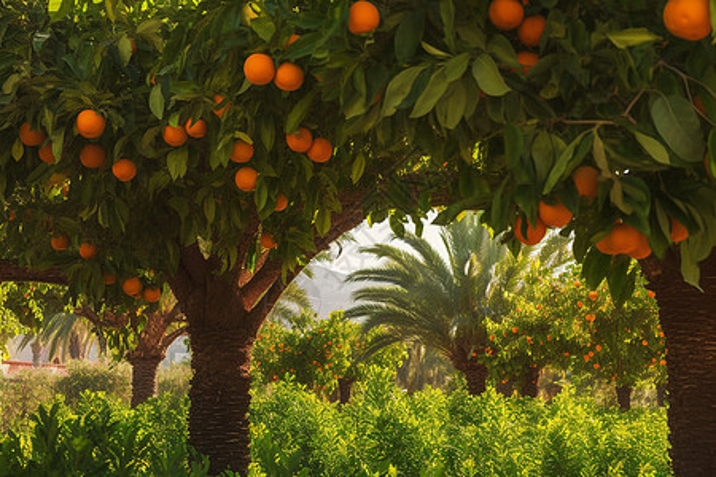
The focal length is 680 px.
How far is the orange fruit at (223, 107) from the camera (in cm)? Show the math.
Edges: (219, 94), (219, 118)
Physical span ≈ 8.6 cm
Span in pixels = 118 - 94 = 24 px
Depth = focal length × physical span / span in pixels = 680 × 8.6 / 24 = 243.7 cm
